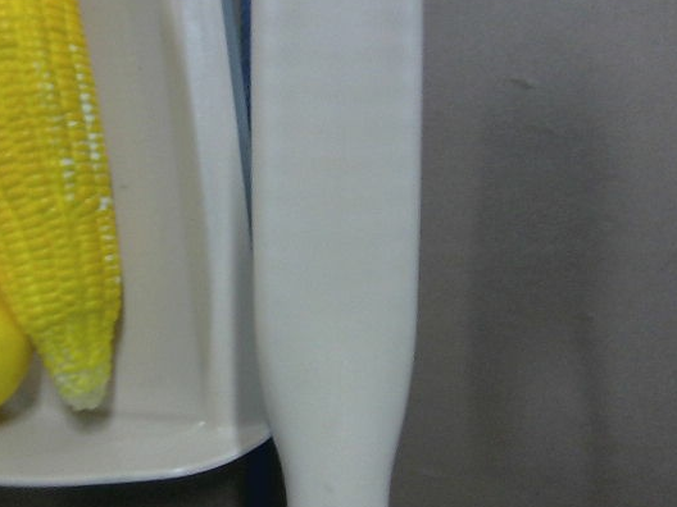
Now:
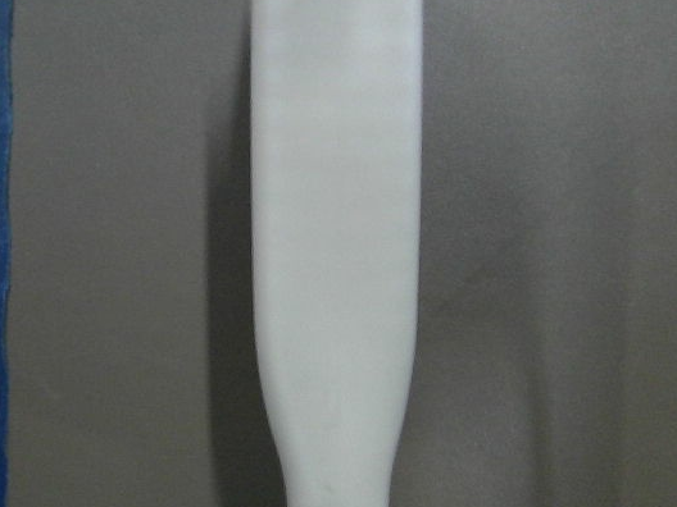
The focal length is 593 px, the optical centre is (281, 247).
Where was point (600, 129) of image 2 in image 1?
out of view
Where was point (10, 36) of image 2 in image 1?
[246, 34]
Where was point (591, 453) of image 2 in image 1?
out of view
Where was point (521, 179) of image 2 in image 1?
out of view
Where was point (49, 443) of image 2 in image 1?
hidden
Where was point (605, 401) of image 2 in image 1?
out of view
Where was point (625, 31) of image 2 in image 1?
out of view
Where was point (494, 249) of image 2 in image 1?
out of view
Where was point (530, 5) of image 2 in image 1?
out of view
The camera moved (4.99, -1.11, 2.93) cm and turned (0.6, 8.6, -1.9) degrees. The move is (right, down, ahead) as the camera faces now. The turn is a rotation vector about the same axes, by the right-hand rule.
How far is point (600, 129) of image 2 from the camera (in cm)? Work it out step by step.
In image 1: out of view, so can't triangulate
Depth by eye ≈ 20.5 cm
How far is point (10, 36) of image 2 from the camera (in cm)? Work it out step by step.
In image 1: (246, 34)
Lens distortion: small
Without the rotation = (246, 34) rotated by (-0.6, -8.6, 1.9) degrees = (163, 34)
Disparity in x = 163 − 10 = 153 px
Pixels from centre = 163 − 281 = -118 px
Depth = (focal length × move right − pixels from centre × move ahead) / disparity = (593 × 4.99 − (-118) × 2.93) / 153 = (2959.07 − (-345.74)) / 153 = 3304.81 / 153 = 21.6 cm
